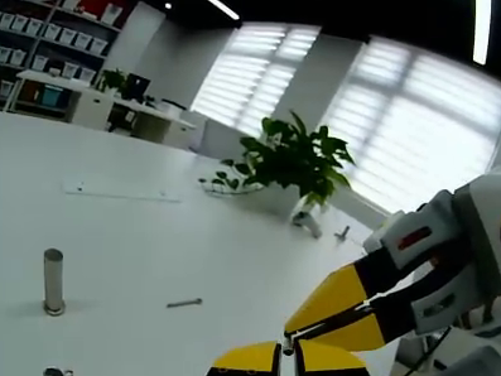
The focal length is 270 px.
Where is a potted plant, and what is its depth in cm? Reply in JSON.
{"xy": [294, 165], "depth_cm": 89.3}
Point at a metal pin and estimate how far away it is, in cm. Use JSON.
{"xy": [53, 256], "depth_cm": 16.5}
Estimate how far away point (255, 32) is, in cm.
343.0
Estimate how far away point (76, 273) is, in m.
0.239
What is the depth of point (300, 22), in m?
2.926
